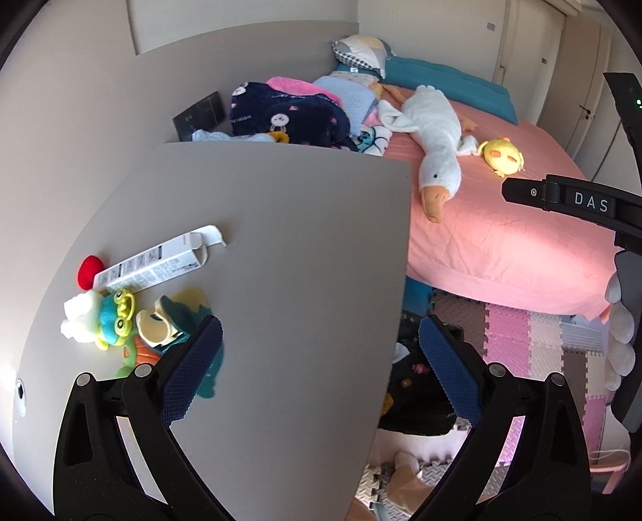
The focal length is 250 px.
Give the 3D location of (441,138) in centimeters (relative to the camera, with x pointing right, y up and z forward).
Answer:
(43.1, 42.3, 75.1)

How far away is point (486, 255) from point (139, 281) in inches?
37.28

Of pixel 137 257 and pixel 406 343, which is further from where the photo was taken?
pixel 406 343

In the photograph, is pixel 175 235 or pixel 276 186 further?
pixel 276 186

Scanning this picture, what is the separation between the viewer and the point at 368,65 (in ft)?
4.161

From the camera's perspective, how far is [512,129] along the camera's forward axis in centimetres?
116.4

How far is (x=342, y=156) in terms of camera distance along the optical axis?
33.9cm

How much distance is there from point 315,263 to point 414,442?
0.883 meters

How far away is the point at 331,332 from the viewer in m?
0.194

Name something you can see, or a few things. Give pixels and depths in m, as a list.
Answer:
- empty white carton (157, 265): 0.205 m

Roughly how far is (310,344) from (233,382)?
0.232 feet

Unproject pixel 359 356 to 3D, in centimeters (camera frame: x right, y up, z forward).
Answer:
(2.9, -8.0, 18.3)

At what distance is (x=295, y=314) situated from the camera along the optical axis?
0.204 meters

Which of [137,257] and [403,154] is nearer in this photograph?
[137,257]

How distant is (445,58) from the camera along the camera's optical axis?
1801 millimetres

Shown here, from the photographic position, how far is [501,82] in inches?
92.52

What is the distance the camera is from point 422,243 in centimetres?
80.0

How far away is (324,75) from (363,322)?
1.543 metres
